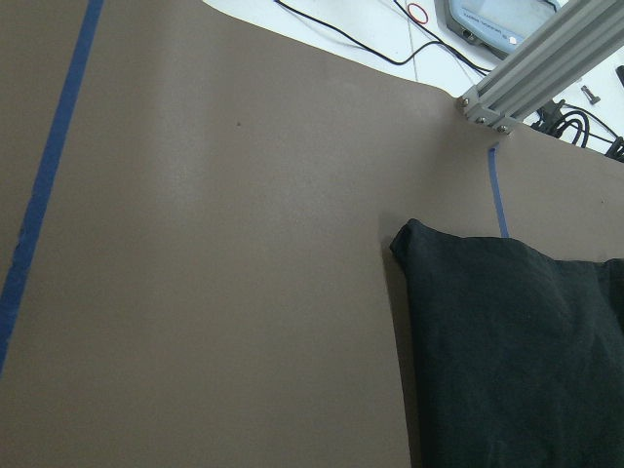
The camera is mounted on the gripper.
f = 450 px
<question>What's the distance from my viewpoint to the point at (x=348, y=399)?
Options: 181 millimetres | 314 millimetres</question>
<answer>314 millimetres</answer>
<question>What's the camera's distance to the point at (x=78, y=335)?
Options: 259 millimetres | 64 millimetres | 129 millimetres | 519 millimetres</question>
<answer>259 millimetres</answer>
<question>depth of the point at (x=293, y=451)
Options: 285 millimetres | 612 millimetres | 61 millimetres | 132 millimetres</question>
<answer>285 millimetres</answer>
